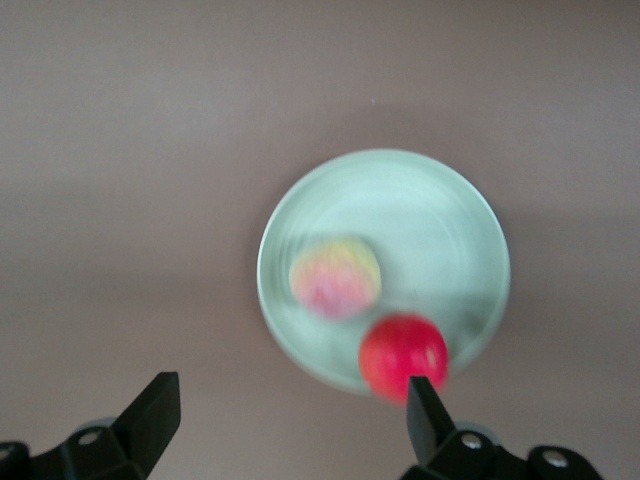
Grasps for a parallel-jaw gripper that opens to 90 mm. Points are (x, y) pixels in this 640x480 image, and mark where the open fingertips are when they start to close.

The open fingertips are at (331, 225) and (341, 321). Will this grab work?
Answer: Yes

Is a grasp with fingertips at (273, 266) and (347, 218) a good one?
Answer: No

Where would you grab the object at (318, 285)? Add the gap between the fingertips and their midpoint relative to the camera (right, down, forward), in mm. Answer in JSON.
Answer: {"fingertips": [[285, 268], [387, 281]], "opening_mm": 90, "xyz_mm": [12, 29, 341]}

